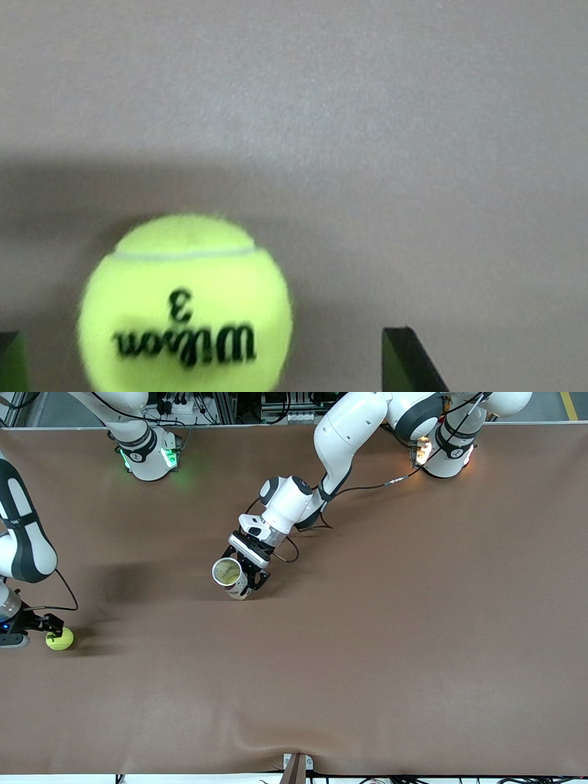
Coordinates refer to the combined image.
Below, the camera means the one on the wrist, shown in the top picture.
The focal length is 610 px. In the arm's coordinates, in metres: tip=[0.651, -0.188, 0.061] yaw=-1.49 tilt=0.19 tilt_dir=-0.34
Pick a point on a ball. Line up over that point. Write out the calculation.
Ball: pixel (187, 325)
Spot straight below the gripper: (204, 344)
Error right in the image ≈ -0.005 m
Error up in the image ≈ 0.005 m
Image right, in the arm's axes = (cos(yaw), sin(yaw)) = (cos(-1.49), sin(-1.49)) = (0.081, -0.997)
Image up, in the arm's axes = (-sin(yaw), cos(yaw)) = (0.997, 0.081)
Move = error right · image right + error up · image up = -0.005 · (0.081, -0.997) + 0.005 · (0.997, 0.081) = (0.005, 0.005) m
Goal = tip + move = (0.651, -0.188) + (0.005, 0.005) = (0.656, -0.183) m
Distance to move = √(0.005² + 0.005²) = 0.007 m
Lined up to begin with (within 0.02 m)? 0.007 < 0.02, so yes
